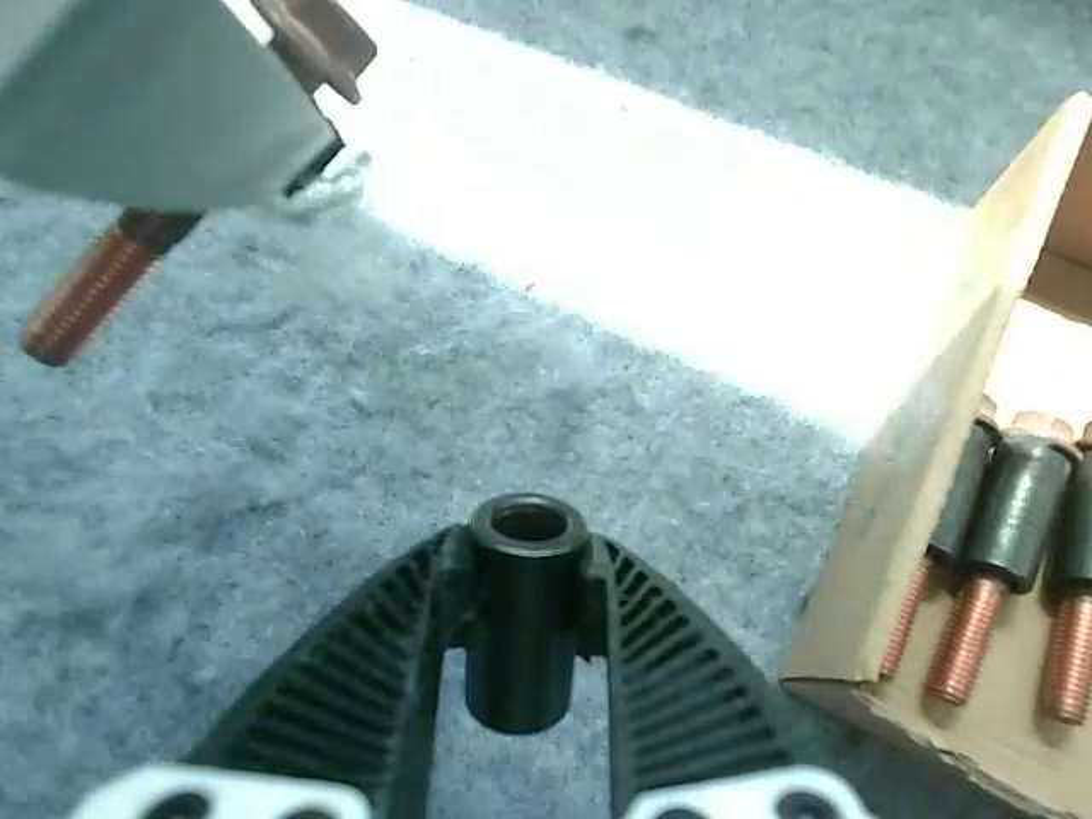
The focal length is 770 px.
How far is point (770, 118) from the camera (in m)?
0.243
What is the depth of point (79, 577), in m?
0.189
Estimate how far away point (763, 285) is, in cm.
22.2
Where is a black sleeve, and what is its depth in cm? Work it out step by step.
Pixel: (521, 589)
Endpoints: (527, 733), (531, 494)
Span in the image = sqrt((531 - 527)^2 + (733 - 494)^2) = 239 px
True span: about 3.6 cm
Depth = focal length * true span / span in the image = 770 * 3.6 / 239 = 11.6 cm
